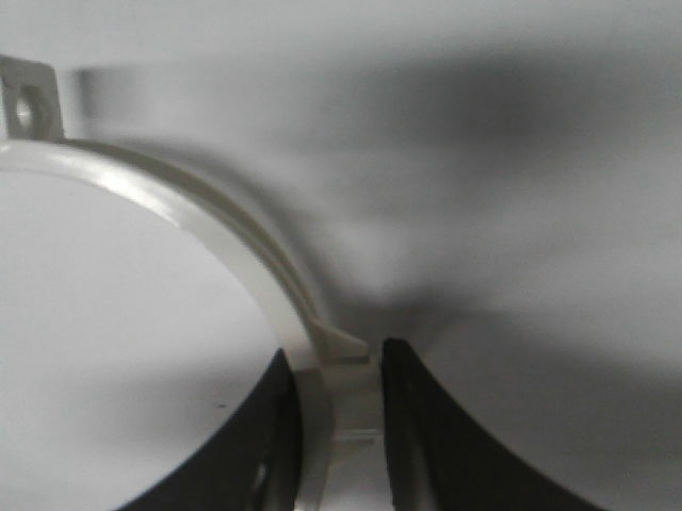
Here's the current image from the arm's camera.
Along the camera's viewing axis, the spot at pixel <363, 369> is 11.0 centimeters out.
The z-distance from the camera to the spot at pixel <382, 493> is 7.7 centimeters.
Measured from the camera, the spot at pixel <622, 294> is 12.7 centimeters away.
